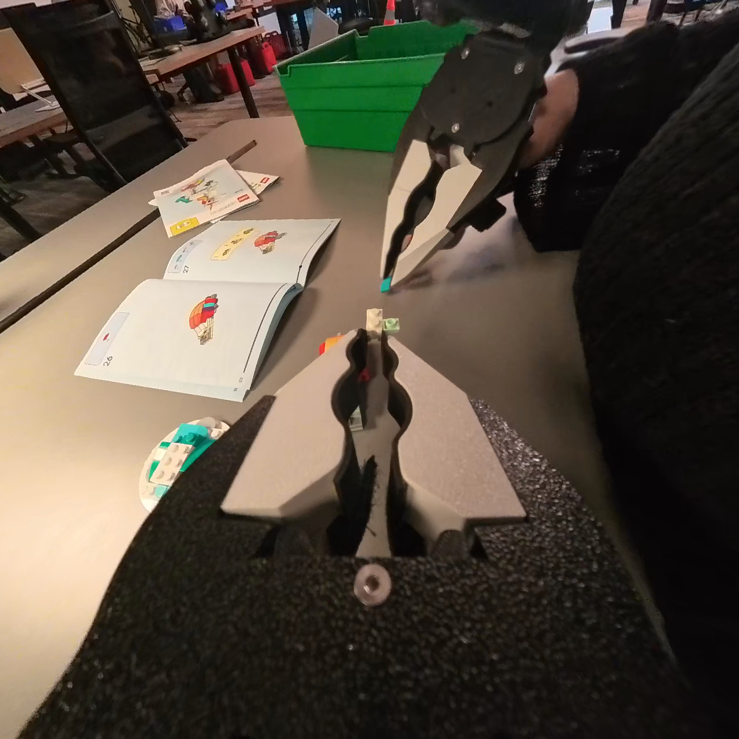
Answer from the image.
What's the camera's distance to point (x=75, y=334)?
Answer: I'd estimate 12.1 inches.
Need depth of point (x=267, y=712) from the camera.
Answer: 1.5 inches.
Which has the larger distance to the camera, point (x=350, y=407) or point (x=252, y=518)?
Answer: That's point (x=350, y=407).
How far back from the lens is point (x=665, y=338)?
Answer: 5.4 inches, roughly.
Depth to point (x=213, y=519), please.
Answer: It's 2.5 inches away.
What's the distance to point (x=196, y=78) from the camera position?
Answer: Close to 167.6 inches.
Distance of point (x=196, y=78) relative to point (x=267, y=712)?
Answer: They're about 248.0 inches apart.
